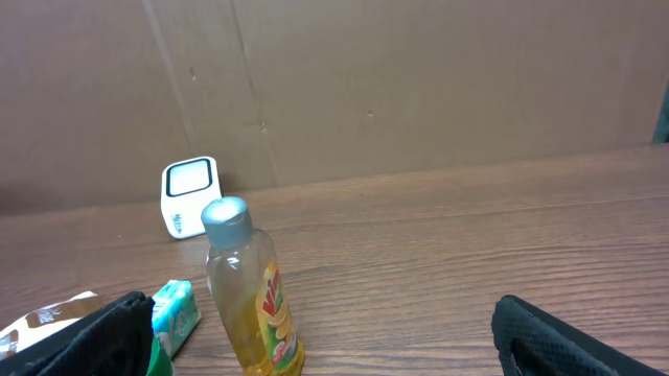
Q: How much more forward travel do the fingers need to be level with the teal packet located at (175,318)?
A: Looks like 16.6 centimeters.
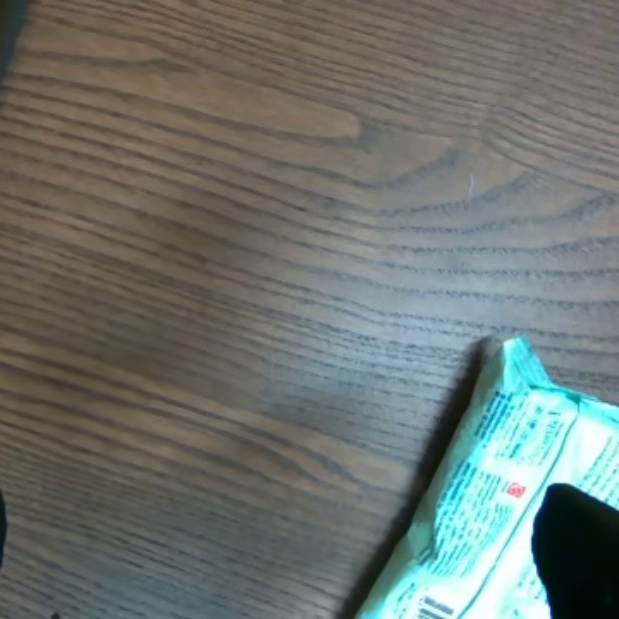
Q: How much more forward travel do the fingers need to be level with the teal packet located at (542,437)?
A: Looks like 7.4 centimeters.
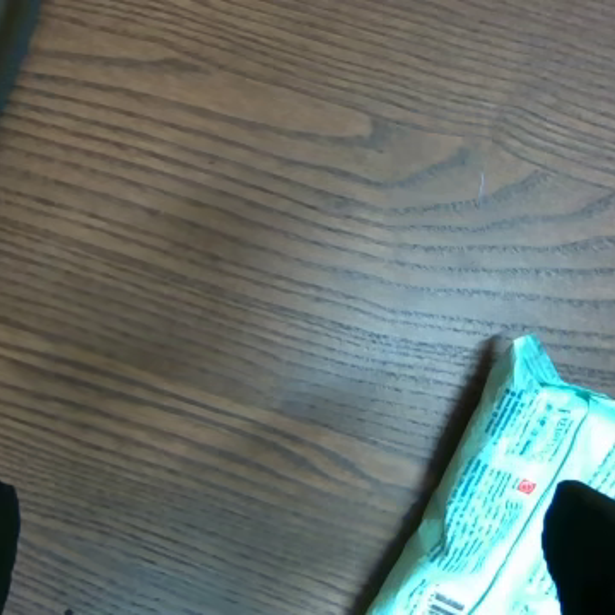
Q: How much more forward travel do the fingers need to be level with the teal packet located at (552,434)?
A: Looks like 7.4 centimeters.
